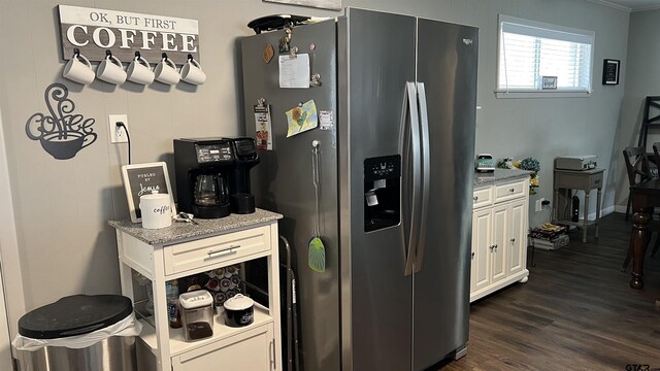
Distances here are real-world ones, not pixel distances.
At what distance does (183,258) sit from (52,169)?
698mm

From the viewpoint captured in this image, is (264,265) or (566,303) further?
(566,303)

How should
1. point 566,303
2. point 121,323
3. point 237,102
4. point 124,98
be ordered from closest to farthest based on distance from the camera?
point 121,323 < point 124,98 < point 237,102 < point 566,303

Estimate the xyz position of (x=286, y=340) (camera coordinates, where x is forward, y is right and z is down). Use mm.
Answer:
(2496, -217, 770)

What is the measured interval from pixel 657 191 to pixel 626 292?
0.78 meters

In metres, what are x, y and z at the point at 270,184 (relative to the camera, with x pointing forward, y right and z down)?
(2.46, -0.29, 0.00)

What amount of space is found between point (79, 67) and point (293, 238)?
1.17 metres

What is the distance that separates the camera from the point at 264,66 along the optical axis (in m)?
2.38

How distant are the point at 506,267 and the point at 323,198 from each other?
2.11 m

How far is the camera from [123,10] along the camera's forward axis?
7.13 feet

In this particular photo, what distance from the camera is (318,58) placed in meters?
2.09

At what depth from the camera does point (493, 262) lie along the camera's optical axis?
3586mm

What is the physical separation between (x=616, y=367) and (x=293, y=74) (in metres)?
2.27

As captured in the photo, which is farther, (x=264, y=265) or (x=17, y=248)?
(x=264, y=265)

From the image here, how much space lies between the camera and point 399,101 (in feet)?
7.22

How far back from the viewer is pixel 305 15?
2852 mm

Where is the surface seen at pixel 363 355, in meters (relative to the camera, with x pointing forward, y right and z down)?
(2.26, 0.15, 0.76)

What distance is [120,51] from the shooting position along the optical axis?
218 centimetres

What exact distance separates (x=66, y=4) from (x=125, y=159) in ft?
2.21

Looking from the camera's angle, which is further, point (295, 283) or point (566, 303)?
point (566, 303)

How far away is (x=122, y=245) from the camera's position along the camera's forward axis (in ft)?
7.14

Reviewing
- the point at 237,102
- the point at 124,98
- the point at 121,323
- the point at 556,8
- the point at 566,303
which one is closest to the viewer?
the point at 121,323

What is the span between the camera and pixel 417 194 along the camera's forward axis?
91.0 inches
